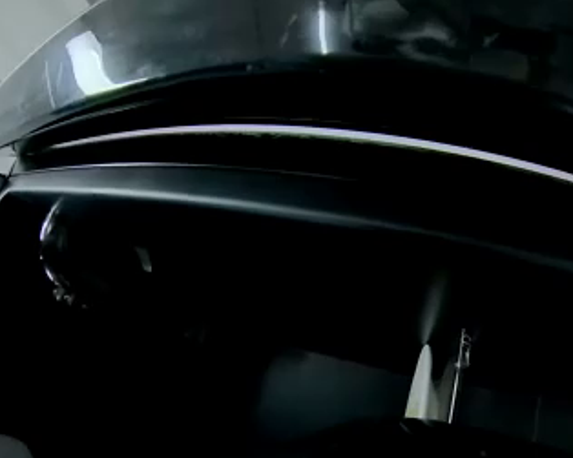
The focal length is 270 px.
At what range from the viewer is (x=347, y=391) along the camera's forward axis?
0.29m

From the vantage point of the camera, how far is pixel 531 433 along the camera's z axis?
0.17 meters

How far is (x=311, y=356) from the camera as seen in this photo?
13.05 inches

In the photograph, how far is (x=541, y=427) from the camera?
0.555ft

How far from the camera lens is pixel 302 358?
334 millimetres

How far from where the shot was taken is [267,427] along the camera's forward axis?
30.6cm

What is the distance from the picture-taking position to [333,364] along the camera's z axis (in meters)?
0.32
